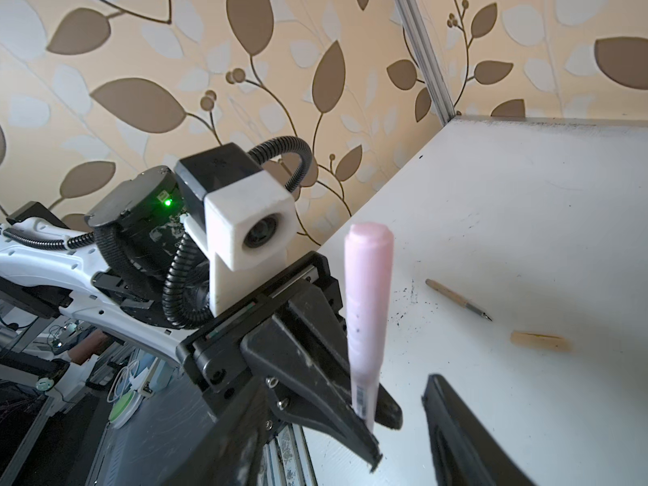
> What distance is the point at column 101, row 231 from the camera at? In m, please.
Roughly 0.185 m.
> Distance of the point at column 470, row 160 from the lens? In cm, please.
Close to 58.7 cm.
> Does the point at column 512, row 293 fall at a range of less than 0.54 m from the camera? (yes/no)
yes
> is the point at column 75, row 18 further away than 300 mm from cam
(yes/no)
yes
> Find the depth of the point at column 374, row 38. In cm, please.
The depth is 67.1 cm.
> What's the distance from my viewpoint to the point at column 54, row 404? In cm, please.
Close to 110.1 cm.
